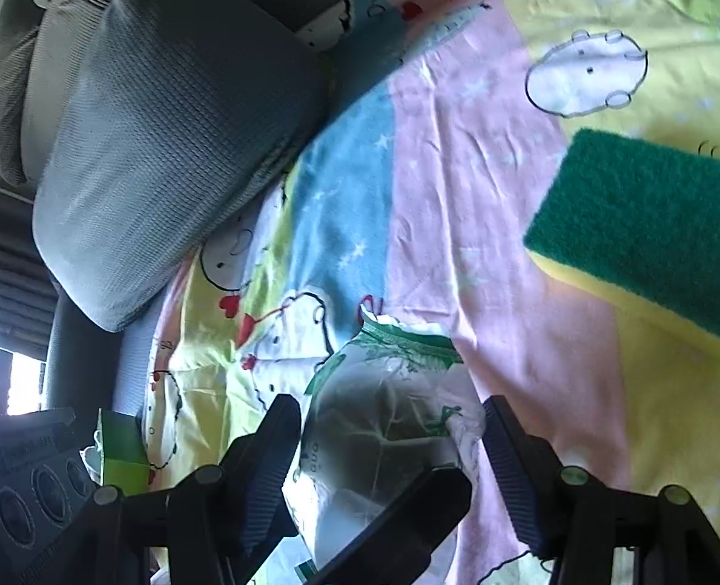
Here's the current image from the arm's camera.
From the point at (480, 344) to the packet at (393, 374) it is 0.074 meters.
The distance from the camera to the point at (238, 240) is 0.438 meters.
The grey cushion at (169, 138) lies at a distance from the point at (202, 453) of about 0.319 meters.
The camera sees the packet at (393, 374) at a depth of 0.101 meters.
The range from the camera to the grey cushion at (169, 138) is 0.314 meters.
